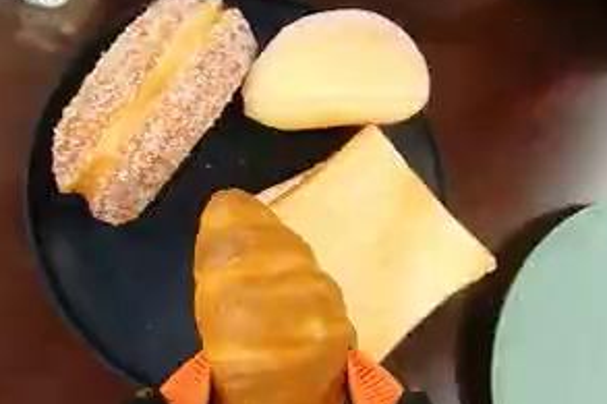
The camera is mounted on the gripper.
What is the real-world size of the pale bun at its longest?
10 centimeters
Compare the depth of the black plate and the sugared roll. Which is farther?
The black plate
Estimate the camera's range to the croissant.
16 centimeters
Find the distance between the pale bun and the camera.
27 centimeters
